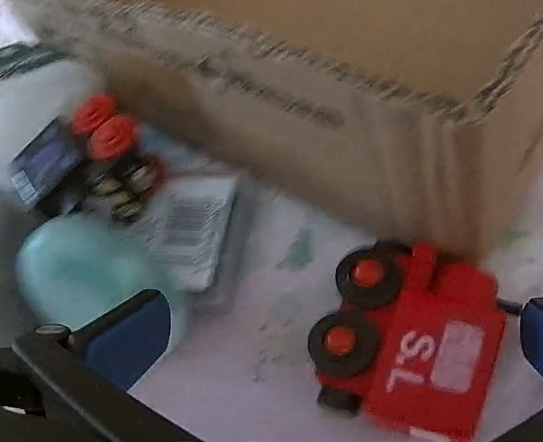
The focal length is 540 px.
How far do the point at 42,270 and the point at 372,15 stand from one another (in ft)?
0.539

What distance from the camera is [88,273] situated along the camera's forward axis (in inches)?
6.19

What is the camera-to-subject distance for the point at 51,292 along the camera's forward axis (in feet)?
0.515

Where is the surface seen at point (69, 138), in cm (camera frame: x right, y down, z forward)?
(-7.8, -3.0, 19.8)

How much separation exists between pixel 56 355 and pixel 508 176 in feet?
0.375

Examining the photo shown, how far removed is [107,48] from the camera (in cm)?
19.6

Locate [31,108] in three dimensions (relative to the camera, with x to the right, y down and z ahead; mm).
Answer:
(-100, -43, 206)

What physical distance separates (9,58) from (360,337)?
0.210 meters

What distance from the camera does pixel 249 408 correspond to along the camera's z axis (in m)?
0.164

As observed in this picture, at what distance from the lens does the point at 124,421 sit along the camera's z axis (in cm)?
6.8

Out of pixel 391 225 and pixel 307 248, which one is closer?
pixel 391 225

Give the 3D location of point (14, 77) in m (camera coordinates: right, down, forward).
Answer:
(-0.113, -0.058, 0.211)

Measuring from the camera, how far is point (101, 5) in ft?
0.550

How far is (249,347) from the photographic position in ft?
0.574

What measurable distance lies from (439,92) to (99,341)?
14.4 centimetres

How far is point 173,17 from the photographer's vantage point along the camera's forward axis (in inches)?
5.63

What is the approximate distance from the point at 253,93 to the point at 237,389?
9.1cm

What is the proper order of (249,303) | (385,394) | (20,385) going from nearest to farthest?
(20,385) < (385,394) < (249,303)

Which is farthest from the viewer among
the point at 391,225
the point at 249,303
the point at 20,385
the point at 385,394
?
the point at 249,303

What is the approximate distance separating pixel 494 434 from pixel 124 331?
103 mm

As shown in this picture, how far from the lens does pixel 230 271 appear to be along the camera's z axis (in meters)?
0.186

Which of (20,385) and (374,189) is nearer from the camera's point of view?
(20,385)

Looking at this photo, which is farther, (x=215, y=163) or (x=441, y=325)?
(x=215, y=163)
